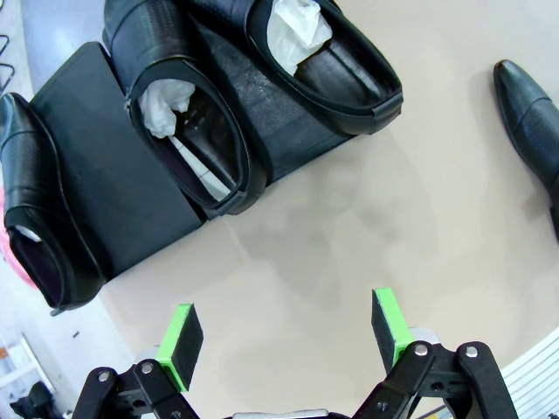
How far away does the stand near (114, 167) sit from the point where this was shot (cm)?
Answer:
31.0 cm
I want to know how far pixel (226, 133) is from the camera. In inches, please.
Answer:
10.2 in
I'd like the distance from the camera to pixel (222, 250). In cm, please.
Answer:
38.8 cm
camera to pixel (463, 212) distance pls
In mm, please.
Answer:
338 mm
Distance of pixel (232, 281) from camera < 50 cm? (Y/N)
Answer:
Y
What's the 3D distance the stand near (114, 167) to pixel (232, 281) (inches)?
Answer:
7.8 in
